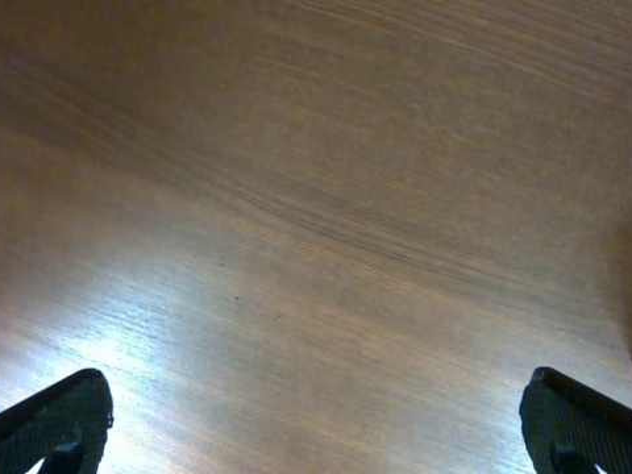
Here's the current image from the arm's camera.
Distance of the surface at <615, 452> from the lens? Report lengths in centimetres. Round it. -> The surface at <615, 452> lies at roughly 7 cm from the camera.
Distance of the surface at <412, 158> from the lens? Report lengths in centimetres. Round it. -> The surface at <412, 158> lies at roughly 33 cm from the camera.
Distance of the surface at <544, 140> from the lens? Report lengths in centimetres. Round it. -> The surface at <544, 140> lies at roughly 31 cm from the camera.
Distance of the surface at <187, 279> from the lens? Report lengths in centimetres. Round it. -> The surface at <187, 279> lies at roughly 39 cm from the camera.
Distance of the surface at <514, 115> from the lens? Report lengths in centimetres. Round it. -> The surface at <514, 115> lies at roughly 31 cm from the camera.
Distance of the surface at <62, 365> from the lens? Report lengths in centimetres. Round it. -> The surface at <62, 365> lies at roughly 43 cm from the camera.
